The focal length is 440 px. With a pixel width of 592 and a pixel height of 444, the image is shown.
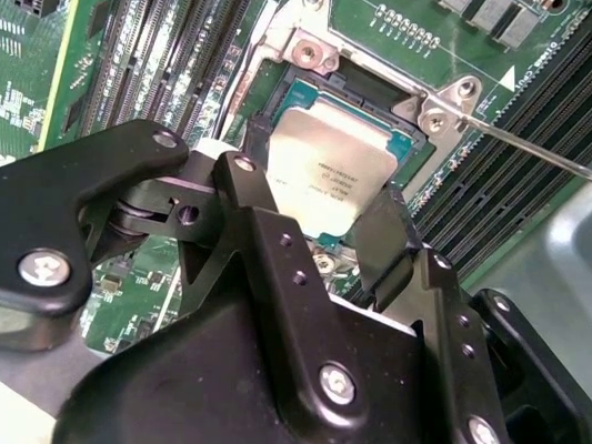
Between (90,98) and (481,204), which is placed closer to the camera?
(90,98)

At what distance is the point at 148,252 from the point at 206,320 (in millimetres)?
118

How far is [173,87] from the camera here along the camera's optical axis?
0.437 ft

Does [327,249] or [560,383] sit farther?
[327,249]

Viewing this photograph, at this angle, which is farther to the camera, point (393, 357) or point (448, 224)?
point (448, 224)

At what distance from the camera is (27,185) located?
0.073 meters

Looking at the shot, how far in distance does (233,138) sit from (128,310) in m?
0.104

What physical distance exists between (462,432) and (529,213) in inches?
4.76

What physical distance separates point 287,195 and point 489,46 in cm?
7.9

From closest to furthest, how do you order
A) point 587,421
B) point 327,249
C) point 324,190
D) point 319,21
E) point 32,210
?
1. point 32,210
2. point 587,421
3. point 319,21
4. point 324,190
5. point 327,249

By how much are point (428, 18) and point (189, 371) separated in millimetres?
114

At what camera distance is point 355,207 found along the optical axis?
0.157 meters

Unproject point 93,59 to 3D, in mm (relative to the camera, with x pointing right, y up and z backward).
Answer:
(-58, 47, -123)

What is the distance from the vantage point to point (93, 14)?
10.5 centimetres

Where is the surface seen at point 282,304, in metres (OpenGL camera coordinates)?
(-0.002, -0.013, -0.071)

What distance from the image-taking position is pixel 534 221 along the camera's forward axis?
171mm

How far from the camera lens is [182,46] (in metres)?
0.126

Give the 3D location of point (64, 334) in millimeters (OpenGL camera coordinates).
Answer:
(-33, -16, -63)

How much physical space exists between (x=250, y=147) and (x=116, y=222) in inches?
1.76

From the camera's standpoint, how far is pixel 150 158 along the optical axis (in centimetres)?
9.6

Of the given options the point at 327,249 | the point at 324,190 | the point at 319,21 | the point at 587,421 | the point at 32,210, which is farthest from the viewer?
the point at 327,249

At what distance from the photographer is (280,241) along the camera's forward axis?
85mm

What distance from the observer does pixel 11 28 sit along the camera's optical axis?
12.3 cm
